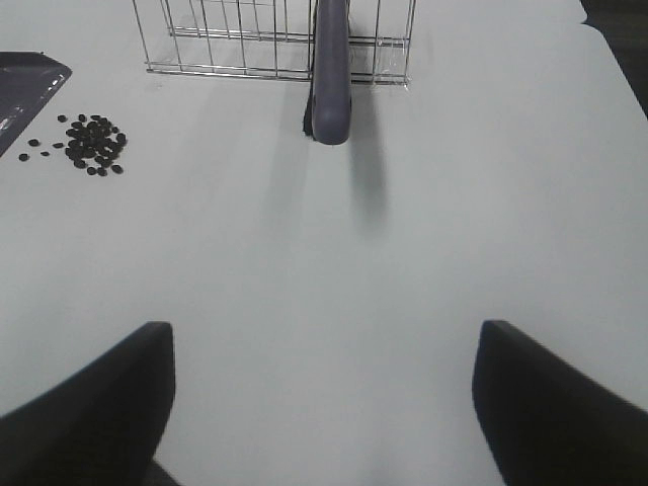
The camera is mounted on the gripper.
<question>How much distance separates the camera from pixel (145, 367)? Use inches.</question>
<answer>3.9 inches</answer>
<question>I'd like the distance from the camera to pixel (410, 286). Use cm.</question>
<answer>40.9 centimetres</answer>
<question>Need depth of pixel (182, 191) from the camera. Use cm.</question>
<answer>46.8 centimetres</answer>
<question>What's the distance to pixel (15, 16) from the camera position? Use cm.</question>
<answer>64.8 centimetres</answer>
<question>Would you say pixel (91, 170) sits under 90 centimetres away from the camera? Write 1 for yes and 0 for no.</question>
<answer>1</answer>
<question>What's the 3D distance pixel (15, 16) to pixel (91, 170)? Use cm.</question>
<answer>32.0 centimetres</answer>
